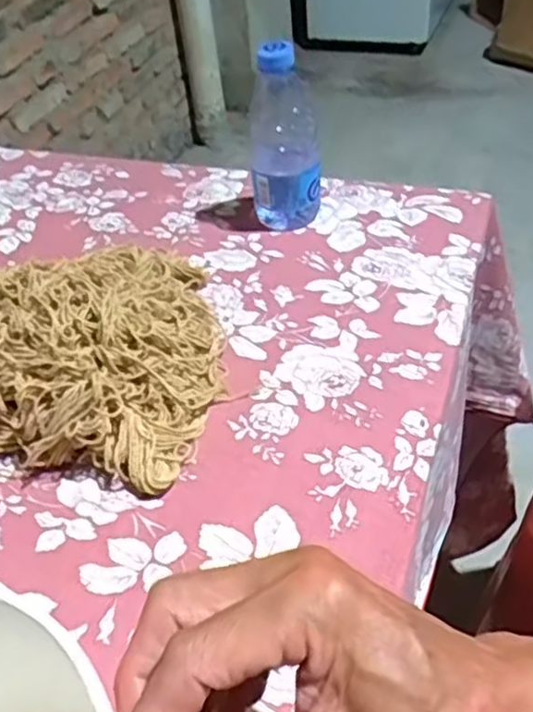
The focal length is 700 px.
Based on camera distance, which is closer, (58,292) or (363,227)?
(58,292)

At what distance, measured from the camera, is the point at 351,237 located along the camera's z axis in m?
0.660

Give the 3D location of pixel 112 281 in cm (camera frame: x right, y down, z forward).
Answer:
(-11.3, -5.5, 51.7)

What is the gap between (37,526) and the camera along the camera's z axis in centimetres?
44.7

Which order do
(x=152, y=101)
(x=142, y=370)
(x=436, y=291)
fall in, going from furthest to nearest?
(x=152, y=101) → (x=436, y=291) → (x=142, y=370)

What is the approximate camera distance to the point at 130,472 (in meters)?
0.454

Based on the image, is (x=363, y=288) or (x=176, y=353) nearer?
(x=176, y=353)

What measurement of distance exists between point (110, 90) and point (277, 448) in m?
1.914

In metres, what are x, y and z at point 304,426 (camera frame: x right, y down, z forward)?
(0.026, 0.049, 0.488)

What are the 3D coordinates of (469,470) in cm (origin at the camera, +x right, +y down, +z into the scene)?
(27.8, 15.6, 96.1)

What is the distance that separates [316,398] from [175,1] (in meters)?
2.361

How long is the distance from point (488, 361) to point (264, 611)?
627mm

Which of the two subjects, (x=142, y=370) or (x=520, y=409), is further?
(x=520, y=409)

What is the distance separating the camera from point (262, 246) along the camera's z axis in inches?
25.99

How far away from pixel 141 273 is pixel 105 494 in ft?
0.661

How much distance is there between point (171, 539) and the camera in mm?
431

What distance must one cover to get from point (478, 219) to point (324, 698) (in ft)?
1.784

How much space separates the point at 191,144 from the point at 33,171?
191.6cm

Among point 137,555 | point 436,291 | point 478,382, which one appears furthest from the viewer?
point 478,382

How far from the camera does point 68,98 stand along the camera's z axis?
1930 mm

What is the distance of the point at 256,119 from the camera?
63.5 cm

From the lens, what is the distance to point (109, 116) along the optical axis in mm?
2125

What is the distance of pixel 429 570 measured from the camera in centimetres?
62.4
